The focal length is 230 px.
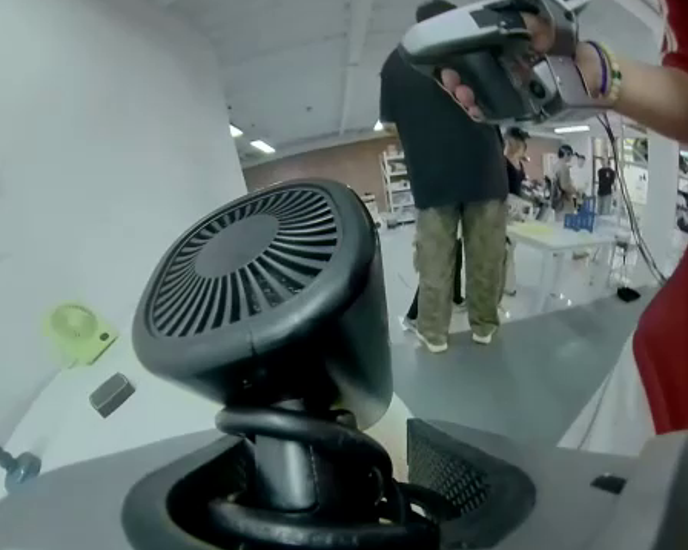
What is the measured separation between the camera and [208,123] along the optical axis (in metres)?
1.433

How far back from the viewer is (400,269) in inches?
135.02

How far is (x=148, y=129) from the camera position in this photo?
0.815 metres

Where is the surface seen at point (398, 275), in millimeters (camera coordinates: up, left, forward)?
(-2, -769, 3243)

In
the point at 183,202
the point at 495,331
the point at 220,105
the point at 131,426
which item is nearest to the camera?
the point at 131,426

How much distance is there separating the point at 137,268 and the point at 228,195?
1115 mm

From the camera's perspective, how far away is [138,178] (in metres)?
0.757

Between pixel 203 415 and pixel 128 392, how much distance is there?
0.165 meters

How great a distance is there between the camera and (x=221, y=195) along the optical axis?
154.0cm

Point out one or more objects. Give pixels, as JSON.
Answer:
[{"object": "hair dryer", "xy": [261, 304]}]

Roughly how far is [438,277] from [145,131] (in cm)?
167.8

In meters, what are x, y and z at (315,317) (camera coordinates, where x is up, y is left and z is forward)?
(-0.012, 0.008, 0.066)

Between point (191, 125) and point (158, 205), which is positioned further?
point (191, 125)

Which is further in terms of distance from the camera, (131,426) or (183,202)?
(183,202)

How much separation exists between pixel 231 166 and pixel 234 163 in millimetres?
91

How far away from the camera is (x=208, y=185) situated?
1.360m

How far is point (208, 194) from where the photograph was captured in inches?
52.69

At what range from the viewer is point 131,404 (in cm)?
21.5
